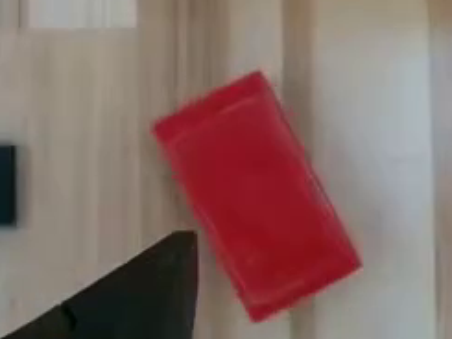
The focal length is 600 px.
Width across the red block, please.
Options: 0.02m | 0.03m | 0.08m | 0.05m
0.03m
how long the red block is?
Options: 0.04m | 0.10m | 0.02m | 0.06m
0.06m
